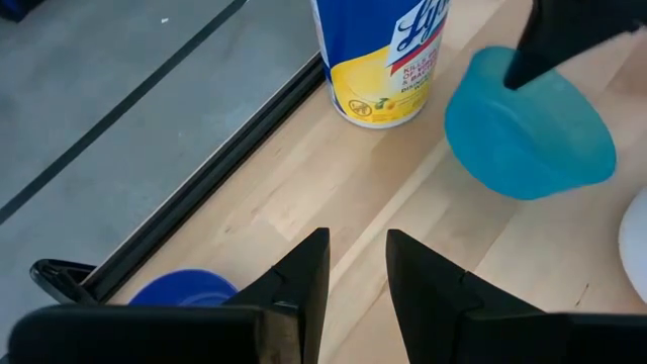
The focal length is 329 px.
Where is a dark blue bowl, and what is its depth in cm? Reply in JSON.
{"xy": [182, 288], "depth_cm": 26.7}
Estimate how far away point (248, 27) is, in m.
1.597
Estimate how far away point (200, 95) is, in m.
1.474
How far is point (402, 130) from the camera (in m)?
0.330
